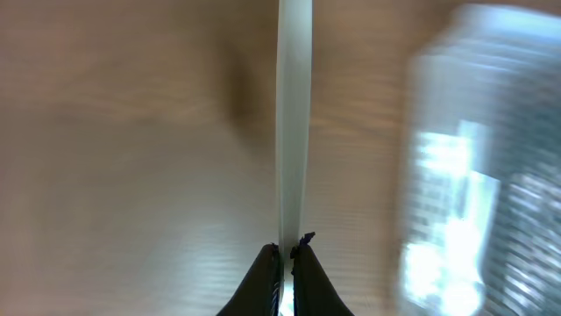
Estimate depth: the spot at pixel (x=77, y=240). Reply in plain English.
Judging by eye, the spot at pixel (x=77, y=240) is 262 mm from the camera.
What depth does the camera see the spot at pixel (x=15, y=189) at? Reply in plain English.
The spot at pixel (x=15, y=189) is at a depth of 255 mm.
What is the depth value of the spot at pixel (x=461, y=72)? Reply in plain English.
Measured from the camera, the spot at pixel (x=461, y=72) is 327 mm away.
Camera distance of the spot at pixel (x=459, y=22)? Reply in plain English.
From the lens, the spot at pixel (x=459, y=22) is about 328 mm away.
